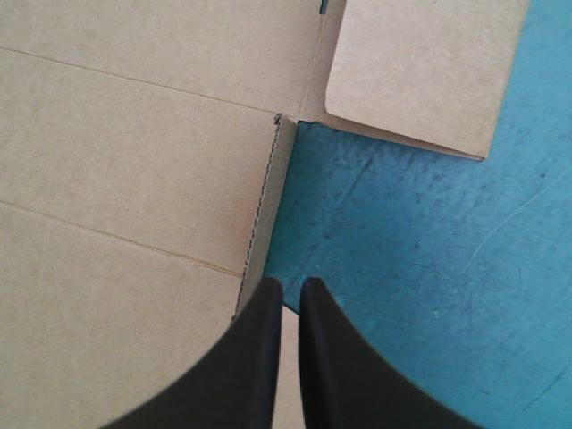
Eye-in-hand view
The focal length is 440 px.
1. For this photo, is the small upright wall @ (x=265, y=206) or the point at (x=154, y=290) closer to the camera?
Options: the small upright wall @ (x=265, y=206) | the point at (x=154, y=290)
the small upright wall @ (x=265, y=206)
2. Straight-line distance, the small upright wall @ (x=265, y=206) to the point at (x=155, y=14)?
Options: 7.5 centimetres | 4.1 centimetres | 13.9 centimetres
13.9 centimetres
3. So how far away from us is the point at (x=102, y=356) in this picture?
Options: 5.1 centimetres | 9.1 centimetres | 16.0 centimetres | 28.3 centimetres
28.3 centimetres
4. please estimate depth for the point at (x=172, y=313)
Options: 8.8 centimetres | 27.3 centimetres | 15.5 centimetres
27.3 centimetres
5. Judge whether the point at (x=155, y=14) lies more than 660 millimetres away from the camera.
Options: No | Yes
No
